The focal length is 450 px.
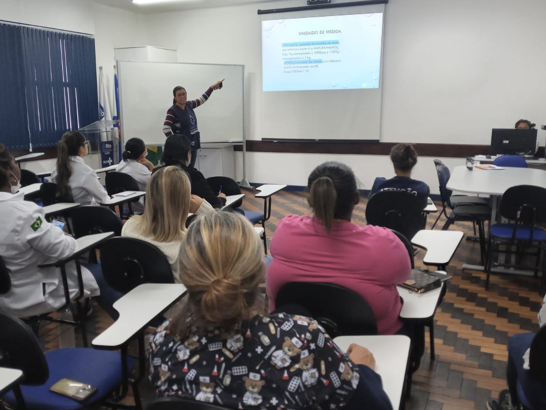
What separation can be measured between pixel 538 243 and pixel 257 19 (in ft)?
17.2

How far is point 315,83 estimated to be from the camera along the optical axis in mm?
6690

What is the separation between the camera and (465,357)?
248cm

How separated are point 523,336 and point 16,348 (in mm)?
1767

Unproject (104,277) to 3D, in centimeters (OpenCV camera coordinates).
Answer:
(-76, 33, 202)

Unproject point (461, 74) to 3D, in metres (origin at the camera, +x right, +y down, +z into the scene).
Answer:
(2.52, -1.74, 5.97)

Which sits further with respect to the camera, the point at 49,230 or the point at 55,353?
the point at 49,230

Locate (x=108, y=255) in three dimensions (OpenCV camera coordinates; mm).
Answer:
(-714, 220, 1945)

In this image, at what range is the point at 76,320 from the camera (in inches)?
110

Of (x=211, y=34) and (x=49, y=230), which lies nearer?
(x=49, y=230)

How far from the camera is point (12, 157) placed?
2039mm

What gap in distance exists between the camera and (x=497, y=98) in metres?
5.87

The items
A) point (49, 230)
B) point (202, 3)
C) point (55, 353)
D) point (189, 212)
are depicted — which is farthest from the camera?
point (202, 3)

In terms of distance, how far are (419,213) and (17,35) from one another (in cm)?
537

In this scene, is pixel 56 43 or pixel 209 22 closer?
pixel 56 43

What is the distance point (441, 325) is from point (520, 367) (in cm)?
133

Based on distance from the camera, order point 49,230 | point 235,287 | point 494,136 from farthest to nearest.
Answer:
point 494,136 → point 49,230 → point 235,287

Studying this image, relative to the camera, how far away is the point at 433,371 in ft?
7.67

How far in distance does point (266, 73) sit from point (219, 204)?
442cm

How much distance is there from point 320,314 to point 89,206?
167 cm

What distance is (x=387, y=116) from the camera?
6.48 m

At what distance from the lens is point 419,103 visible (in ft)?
20.5

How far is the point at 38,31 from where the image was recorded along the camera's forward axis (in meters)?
5.85
